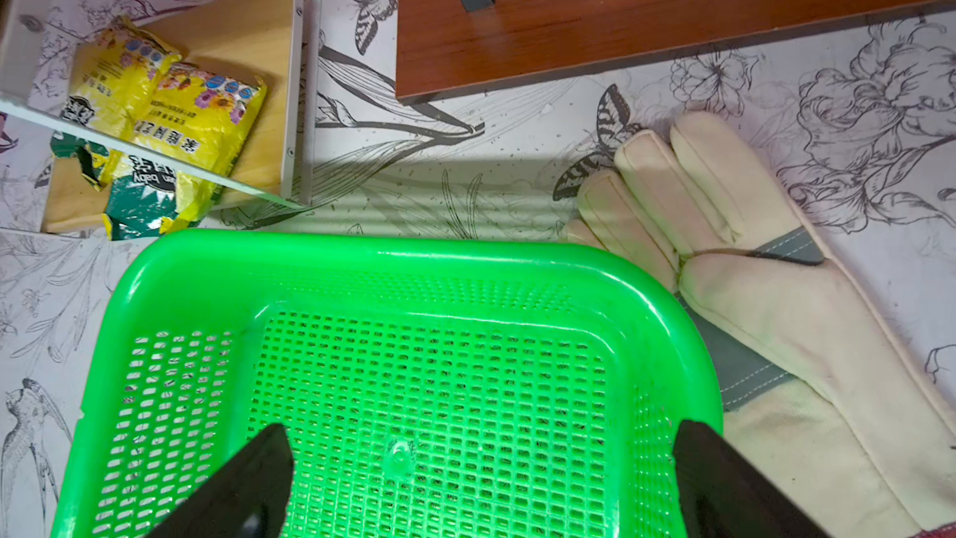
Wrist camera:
Decreasing the gripper's distance from the beige work glove requires a lateral move to the right.
If the green plastic basket located at (480, 381) were picked up and set down at the beige work glove, it would have traveled across the image to the right.
